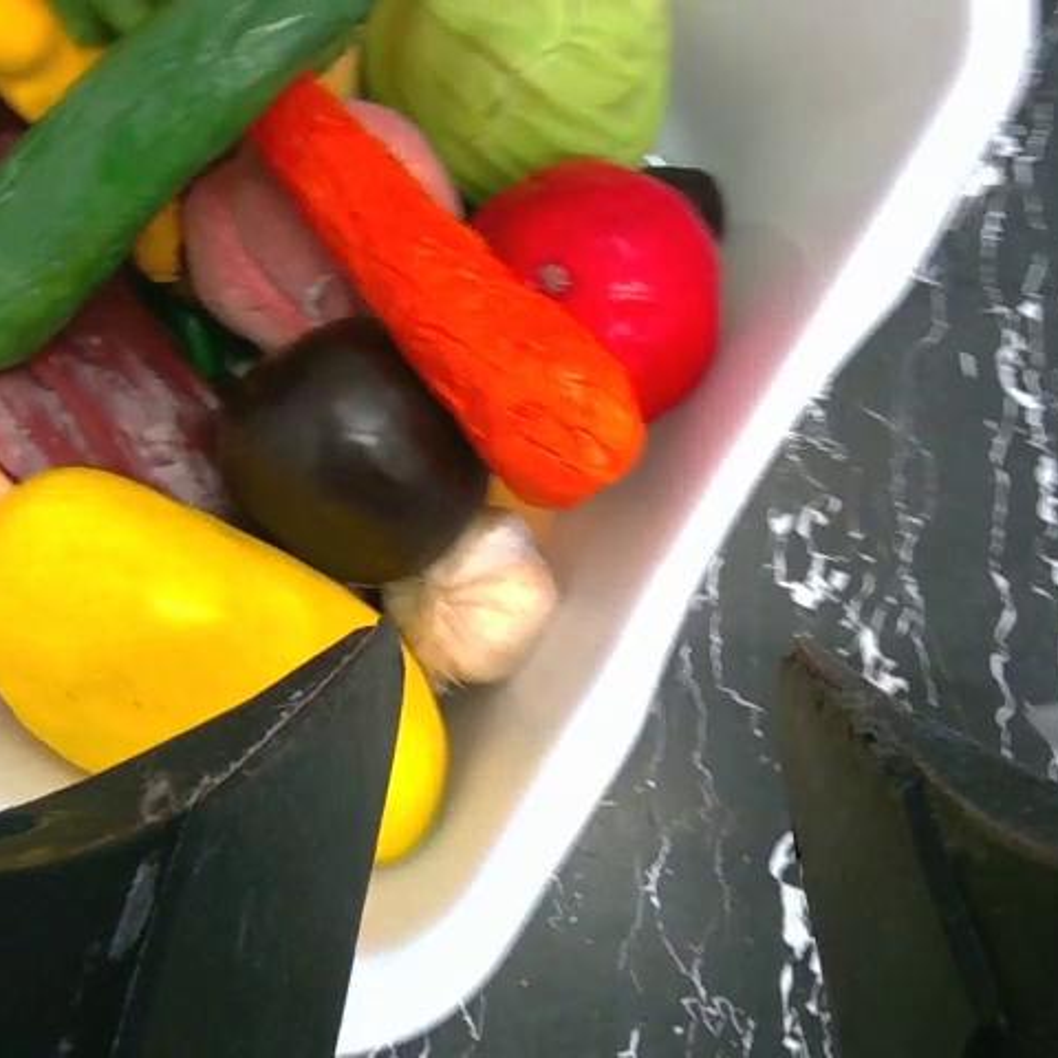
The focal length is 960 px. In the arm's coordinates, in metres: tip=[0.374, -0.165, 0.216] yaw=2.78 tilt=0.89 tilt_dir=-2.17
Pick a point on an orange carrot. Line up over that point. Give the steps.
Orange carrot: at (532, 386)
Going straight down, the gripper lands at: (484, 602)
Offset right in the picture: about 0.004 m
Offset up in the picture: about 0.050 m
Picture right, in the arm's axes = (cos(yaw), sin(yaw)) = (cos(2.78), sin(2.78)) = (-0.935, 0.354)
Picture up, in the arm's axes = (-sin(yaw), cos(yaw)) = (-0.354, -0.935)
Move = offset right * picture right + offset up * picture up = 0.004 * (-0.935, 0.354) + 0.050 * (-0.354, -0.935) = (-0.021, -0.045) m
New position = tip + move = (0.374, -0.165) + (-0.021, -0.045) = (0.353, -0.210) m
Distance to move = sqrt((-0.021)^2 + (-0.045)^2) = 0.050 m
Lined up before moving (within 0.02 m)? 0.050 >= 0.02, so no
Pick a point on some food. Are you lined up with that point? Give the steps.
Food: at (142, 616)
Going straight down, the gripper lands at: (484, 602)
Offset right in the picture: about -0.075 m
Offset up in the picture: about 0.001 m
Picture right, in the arm's axes = (cos(yaw), sin(yaw)) = (cos(2.78), sin(2.78)) = (-0.935, 0.354)
Picture up, in the arm's axes = (-sin(yaw), cos(yaw)) = (-0.354, -0.935)
Move = offset right * picture right + offset up * picture up = -0.075 * (-0.935, 0.354) + 0.001 * (-0.354, -0.935) = (0.070, -0.027) m
New position = tip + move = (0.374, -0.165) + (0.070, -0.027) = (0.444, -0.192) m
Distance to move = sqrt(0.070^2 + (-0.027)^2) = 0.075 m
Lined up (within 0.02 m)? 0.075 >= 0.02, so no
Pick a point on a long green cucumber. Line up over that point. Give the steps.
Long green cucumber: at (155, 111)
Going straight down, the gripper lands at: (484, 602)
Offset right in the picture: about -0.072 m
Offset up in the picture: about 0.104 m
Picture right, in the arm's axes = (cos(yaw), sin(yaw)) = (cos(2.78), sin(2.78)) = (-0.935, 0.354)
Picture up, in the arm's axes = (-sin(yaw), cos(yaw)) = (-0.354, -0.935)
Move = offset right * picture right + offset up * picture up = -0.072 * (-0.935, 0.354) + 0.104 * (-0.354, -0.935) = (0.031, -0.123) m
New position = tip + move = (0.374, -0.165) + (0.031, -0.123) = (0.405, -0.288) m
Distance to move = sqrt(0.031^2 + (-0.123)^2) = 0.127 m
Lined up before moving (within 0.02 m)? 0.127 >= 0.02, so no
